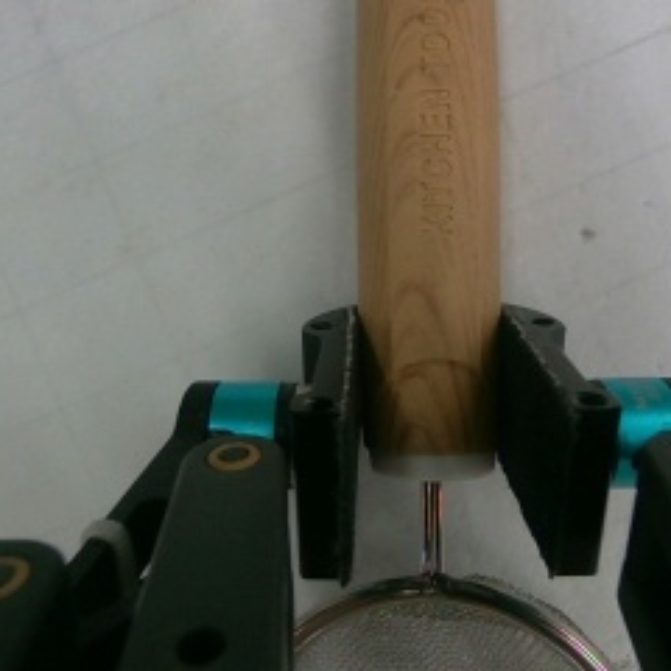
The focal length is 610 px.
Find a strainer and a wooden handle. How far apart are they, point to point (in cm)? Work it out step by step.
Strainer: pixel (378, 636), depth: about 9.2 cm
Wooden handle: pixel (426, 37), depth: about 8.3 cm
Difference across the image: about 8.7 cm
Depth difference = 9.2 - 8.3 = 0.9 cm
Distance = sqrt(difference across the image^2 + depth difference^2) = sqrt(8.7^2 + 0.9^2) = 8.7 cm
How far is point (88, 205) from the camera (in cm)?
11.1
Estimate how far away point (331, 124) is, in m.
0.11
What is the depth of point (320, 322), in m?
0.09
